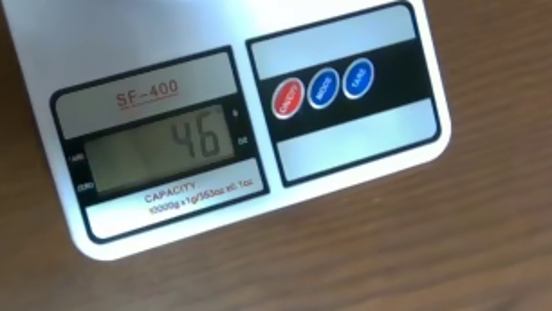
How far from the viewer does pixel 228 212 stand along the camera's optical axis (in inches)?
8.36

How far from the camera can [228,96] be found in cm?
21.2

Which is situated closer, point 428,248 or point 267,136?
point 267,136

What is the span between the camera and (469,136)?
0.857ft

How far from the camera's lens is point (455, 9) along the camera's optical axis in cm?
26.7

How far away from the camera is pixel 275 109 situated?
0.716 ft

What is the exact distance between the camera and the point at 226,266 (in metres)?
0.223

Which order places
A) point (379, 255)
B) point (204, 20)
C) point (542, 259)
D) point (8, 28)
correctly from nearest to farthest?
point (8, 28), point (204, 20), point (379, 255), point (542, 259)

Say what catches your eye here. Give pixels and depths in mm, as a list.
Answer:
- display [161, 147]: 204 mm

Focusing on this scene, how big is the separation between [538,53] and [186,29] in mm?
157

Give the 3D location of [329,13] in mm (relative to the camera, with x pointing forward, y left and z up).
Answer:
(226, -18, 52)

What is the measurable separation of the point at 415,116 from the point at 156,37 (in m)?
0.103

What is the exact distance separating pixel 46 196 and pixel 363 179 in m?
0.119

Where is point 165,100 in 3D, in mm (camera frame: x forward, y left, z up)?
(205, 39, 19)

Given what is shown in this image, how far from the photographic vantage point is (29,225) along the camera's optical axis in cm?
20.3

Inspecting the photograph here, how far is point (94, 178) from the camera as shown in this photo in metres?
0.196

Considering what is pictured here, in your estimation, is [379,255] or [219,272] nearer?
[219,272]
